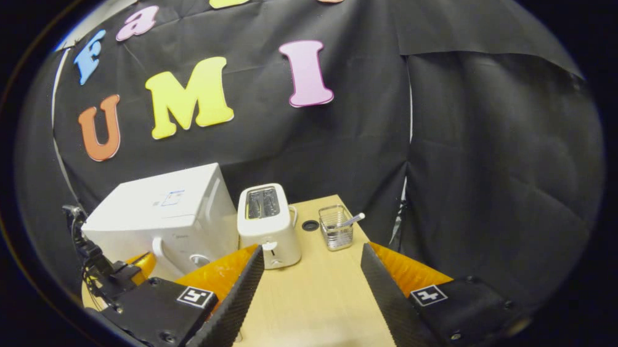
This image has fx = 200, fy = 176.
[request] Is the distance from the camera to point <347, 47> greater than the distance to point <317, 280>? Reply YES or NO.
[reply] YES
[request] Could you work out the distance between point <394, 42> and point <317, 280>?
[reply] About 106.2 cm
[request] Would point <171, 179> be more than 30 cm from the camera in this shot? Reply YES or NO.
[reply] YES
